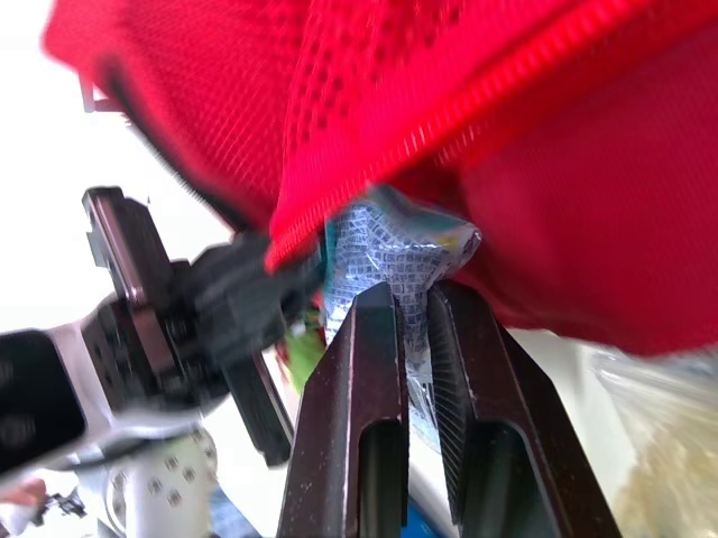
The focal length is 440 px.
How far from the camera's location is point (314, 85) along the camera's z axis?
8.5 centimetres

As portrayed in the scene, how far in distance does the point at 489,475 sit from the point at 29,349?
0.139 m

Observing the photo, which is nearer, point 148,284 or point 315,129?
point 315,129

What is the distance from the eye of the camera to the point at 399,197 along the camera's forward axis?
0.089 meters

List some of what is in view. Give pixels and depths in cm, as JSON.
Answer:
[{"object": "silvery-blue foil packet", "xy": [387, 263], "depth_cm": 8.7}]

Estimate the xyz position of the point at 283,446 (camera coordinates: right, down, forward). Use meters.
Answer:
(-0.026, 0.058, 0.143)

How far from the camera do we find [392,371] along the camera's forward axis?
0.065 meters

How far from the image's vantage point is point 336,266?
0.098m

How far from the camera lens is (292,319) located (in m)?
0.130

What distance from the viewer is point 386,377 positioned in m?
0.064

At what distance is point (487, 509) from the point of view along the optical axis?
0.065 metres

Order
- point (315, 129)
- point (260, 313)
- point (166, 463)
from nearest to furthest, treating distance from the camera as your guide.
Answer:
1. point (315, 129)
2. point (260, 313)
3. point (166, 463)

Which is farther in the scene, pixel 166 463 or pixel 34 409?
pixel 166 463

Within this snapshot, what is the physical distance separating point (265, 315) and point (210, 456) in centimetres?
14.3

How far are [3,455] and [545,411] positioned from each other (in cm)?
14.4

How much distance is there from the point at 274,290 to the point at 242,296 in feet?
0.037

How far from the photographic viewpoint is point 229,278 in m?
0.127

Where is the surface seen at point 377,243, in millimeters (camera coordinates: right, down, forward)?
(3, -5, 88)
